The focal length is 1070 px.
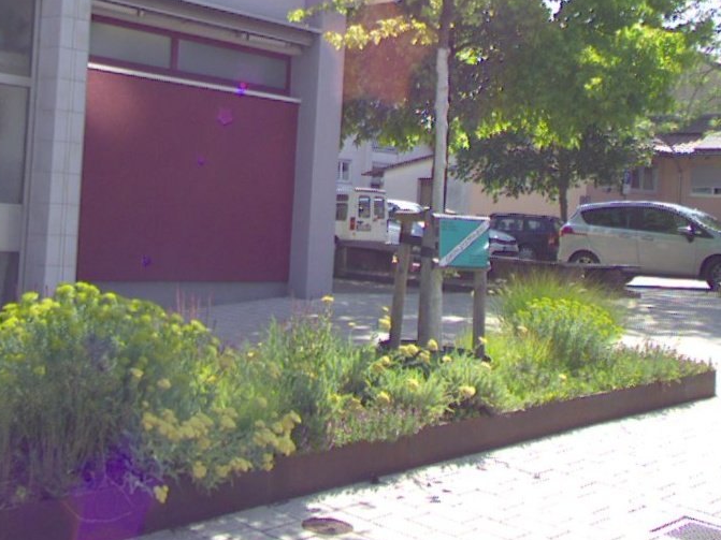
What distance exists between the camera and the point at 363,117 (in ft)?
55.6

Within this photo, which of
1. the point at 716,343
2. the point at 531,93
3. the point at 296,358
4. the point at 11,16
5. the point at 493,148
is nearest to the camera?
the point at 296,358

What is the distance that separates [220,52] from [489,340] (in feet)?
15.8

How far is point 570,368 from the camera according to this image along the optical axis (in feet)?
22.6

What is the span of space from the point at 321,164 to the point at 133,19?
48074 mm

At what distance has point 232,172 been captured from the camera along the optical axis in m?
10.9

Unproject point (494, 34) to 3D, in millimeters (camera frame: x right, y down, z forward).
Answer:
(1839, -3228, 15552)

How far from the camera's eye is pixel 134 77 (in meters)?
9.80

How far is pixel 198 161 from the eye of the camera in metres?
10.5

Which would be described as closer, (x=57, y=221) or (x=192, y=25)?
(x=57, y=221)

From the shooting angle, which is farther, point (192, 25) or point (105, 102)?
point (192, 25)

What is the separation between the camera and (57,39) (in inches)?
364

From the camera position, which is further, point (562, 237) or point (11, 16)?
point (562, 237)

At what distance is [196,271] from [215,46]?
2.23m

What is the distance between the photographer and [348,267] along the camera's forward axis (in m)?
6.59

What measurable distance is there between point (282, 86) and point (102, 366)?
14.8 ft

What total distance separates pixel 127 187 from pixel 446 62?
716 centimetres

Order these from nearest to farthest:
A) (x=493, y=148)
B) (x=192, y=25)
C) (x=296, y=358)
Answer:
(x=296, y=358) → (x=192, y=25) → (x=493, y=148)

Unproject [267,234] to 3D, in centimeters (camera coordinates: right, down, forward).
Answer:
(-100, -36, 1121)

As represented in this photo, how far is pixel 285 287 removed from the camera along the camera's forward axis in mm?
11239

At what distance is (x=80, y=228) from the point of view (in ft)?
31.0

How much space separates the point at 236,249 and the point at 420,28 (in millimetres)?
5633

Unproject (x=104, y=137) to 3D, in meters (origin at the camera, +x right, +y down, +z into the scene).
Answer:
(-2.36, -1.17, 9.57)
